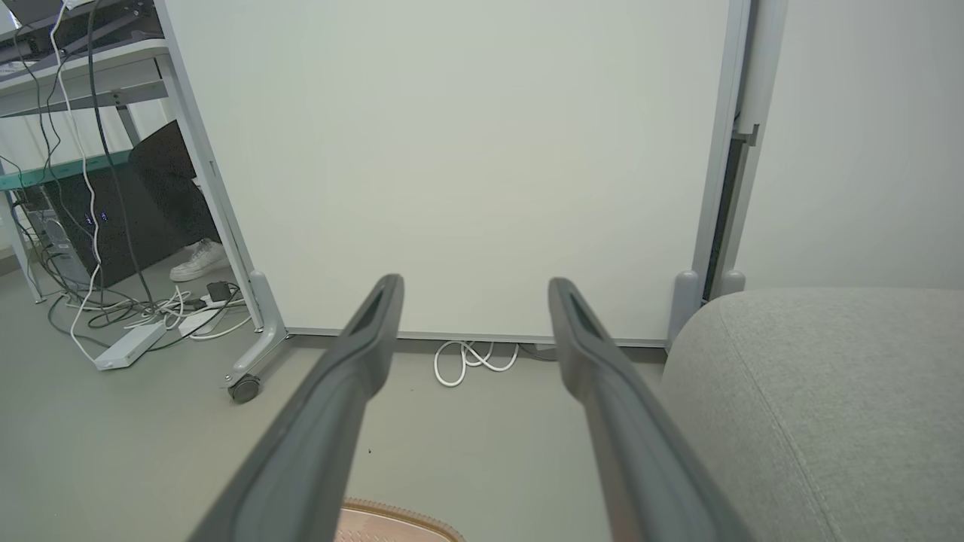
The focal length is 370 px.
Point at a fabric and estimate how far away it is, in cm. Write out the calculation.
Pixel: (159, 159)
Edge pixels: (150, 136), (191, 243)
Size in the image = √((191 − 150)² + (243 − 136)²) = 115 px
Actual size ≈ 43.0 cm
Depth = focal length × actual size ÷ size in the image = 370 × 43.0 ÷ 115 = 138.3 cm
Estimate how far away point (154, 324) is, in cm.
114.5
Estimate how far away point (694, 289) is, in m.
0.702
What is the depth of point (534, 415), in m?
0.728
